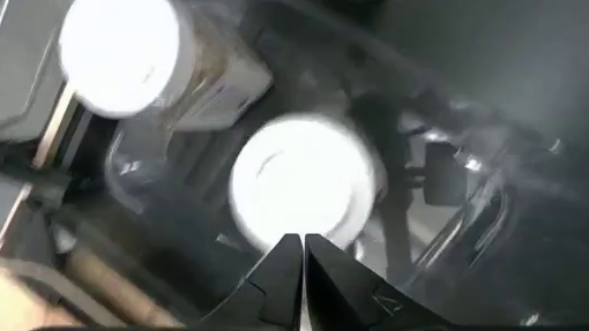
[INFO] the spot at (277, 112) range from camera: 23 cm
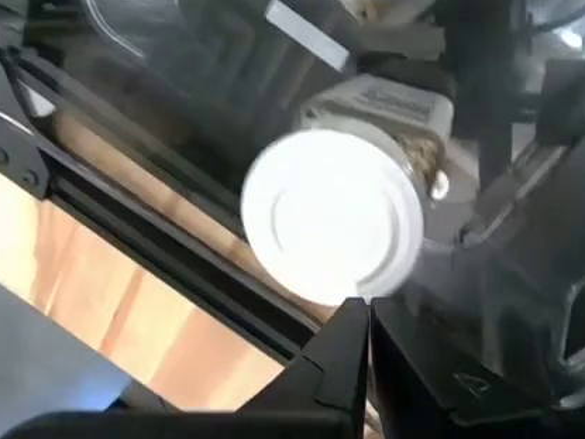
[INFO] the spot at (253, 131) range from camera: 23 cm
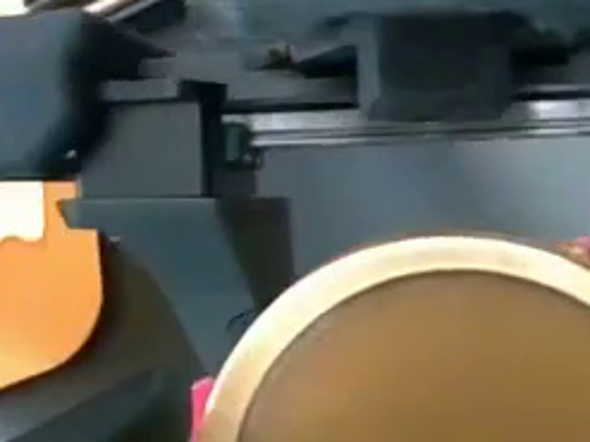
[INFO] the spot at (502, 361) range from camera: 8 cm
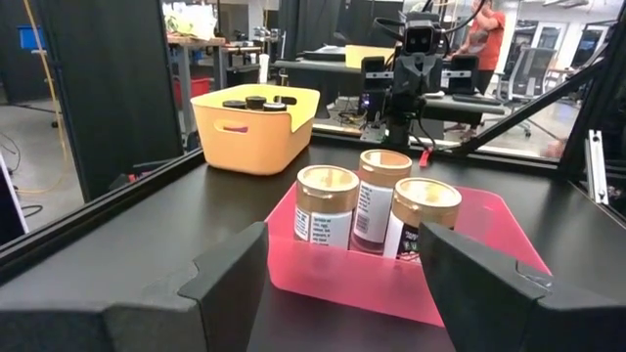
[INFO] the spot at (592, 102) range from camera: 61 cm
